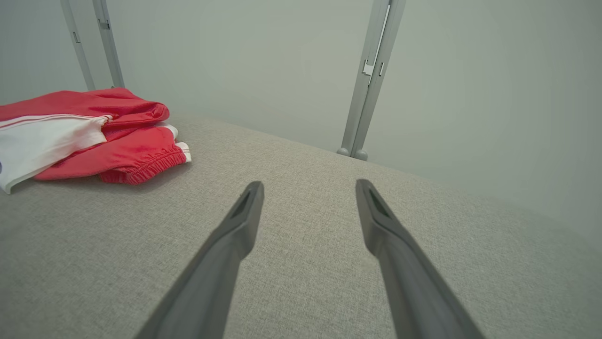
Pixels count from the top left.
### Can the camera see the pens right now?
no

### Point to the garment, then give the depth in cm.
(84, 136), 29.2 centimeters

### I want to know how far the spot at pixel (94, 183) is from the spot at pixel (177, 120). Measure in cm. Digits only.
21.2

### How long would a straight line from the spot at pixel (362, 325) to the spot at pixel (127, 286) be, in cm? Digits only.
18.2

